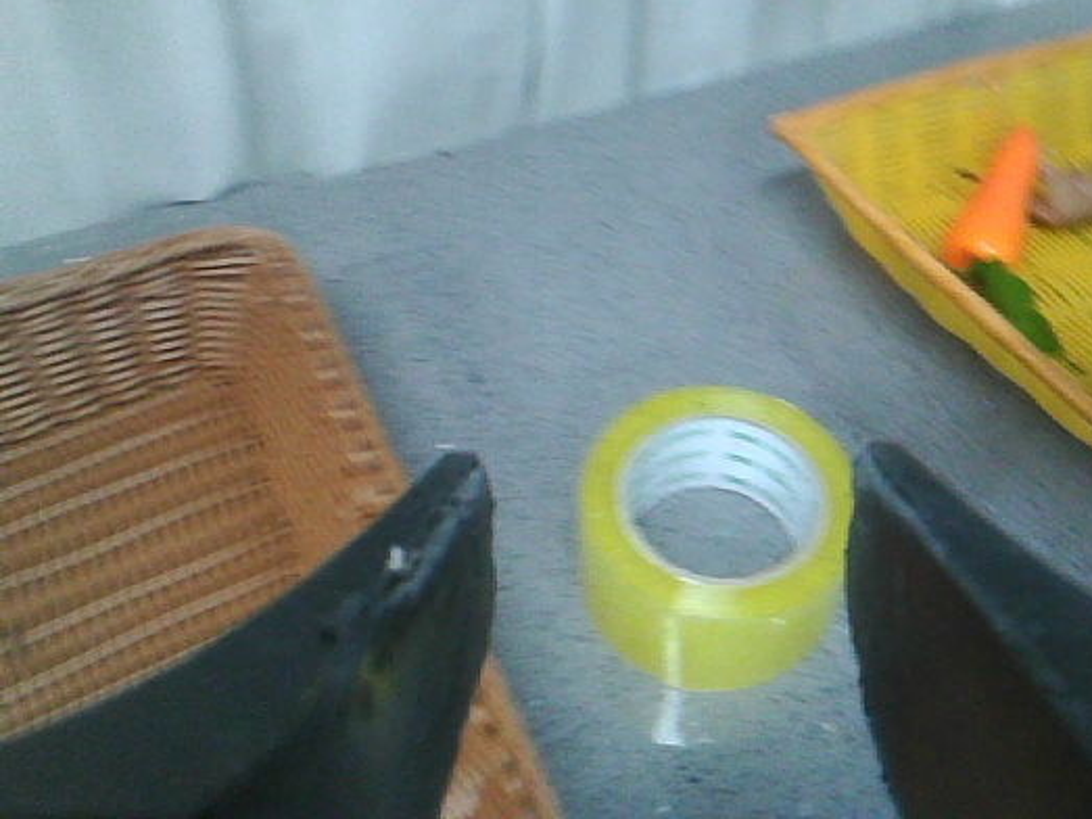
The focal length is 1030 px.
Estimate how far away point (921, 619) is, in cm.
8.9
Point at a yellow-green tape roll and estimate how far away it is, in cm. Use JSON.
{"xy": [702, 632], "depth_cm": 36.8}
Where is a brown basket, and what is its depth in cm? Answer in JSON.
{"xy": [178, 375], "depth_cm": 45.6}
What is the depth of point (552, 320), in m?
0.525
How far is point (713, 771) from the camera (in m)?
0.368
